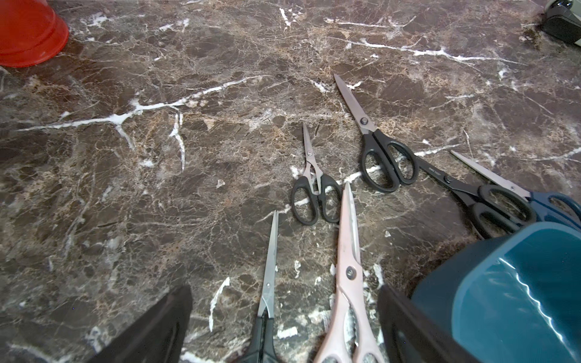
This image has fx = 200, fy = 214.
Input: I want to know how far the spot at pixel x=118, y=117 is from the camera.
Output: 0.238 metres
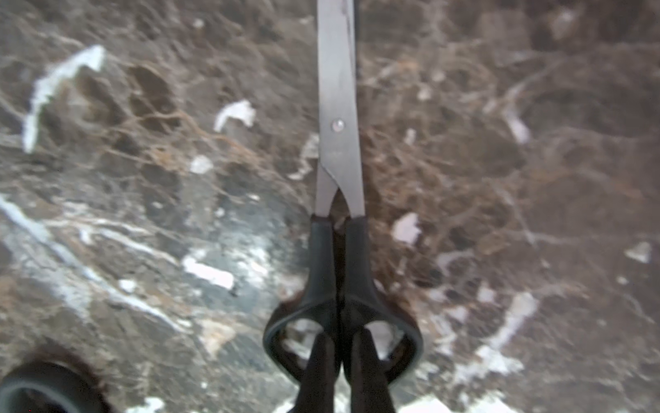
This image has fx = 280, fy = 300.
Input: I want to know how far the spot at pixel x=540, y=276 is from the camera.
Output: 0.088 metres
